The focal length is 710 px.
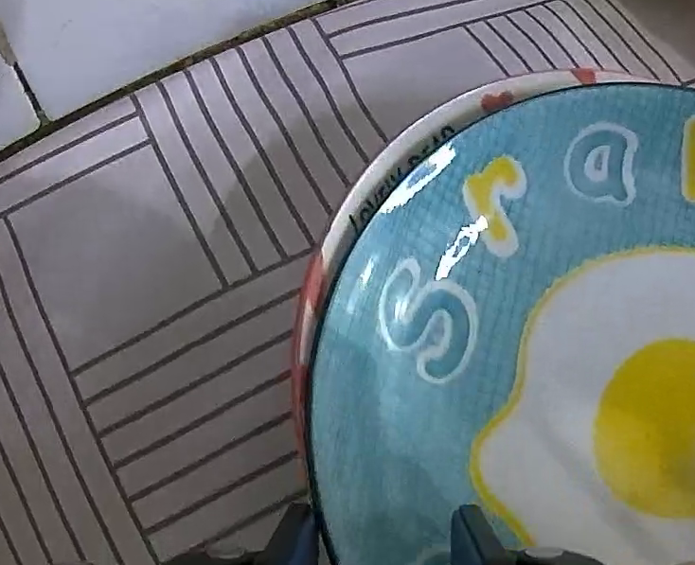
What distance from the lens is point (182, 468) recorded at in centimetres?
20.3

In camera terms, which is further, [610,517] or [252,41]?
[252,41]

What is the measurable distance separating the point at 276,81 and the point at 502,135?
9.8cm

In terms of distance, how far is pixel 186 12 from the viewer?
22.8cm

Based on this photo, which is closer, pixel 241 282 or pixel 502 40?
pixel 241 282

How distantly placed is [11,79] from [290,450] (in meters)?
0.149

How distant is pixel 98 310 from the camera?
0.218 meters

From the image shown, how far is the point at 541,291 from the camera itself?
199 millimetres

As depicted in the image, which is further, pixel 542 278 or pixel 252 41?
pixel 252 41

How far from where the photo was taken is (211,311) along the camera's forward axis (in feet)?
0.724

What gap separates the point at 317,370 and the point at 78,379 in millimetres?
89

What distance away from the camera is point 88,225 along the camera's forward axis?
0.748 ft

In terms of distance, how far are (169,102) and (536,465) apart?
175 millimetres

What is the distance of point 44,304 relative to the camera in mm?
218

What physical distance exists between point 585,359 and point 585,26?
15.8 cm

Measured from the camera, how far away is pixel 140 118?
244 millimetres

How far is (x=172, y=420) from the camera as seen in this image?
8.18 inches

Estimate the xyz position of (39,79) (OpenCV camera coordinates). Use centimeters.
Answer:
(-10.1, -6.9, 21.4)

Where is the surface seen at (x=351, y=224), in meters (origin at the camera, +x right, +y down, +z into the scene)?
(0.001, -0.015, 0.180)

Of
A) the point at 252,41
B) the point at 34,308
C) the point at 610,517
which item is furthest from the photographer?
the point at 252,41

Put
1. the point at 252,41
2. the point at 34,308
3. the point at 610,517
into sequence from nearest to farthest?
the point at 610,517
the point at 34,308
the point at 252,41

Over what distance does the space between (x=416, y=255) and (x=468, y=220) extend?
1.9 cm

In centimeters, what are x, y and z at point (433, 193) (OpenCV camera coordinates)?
(2.2, -2.4, 18.7)
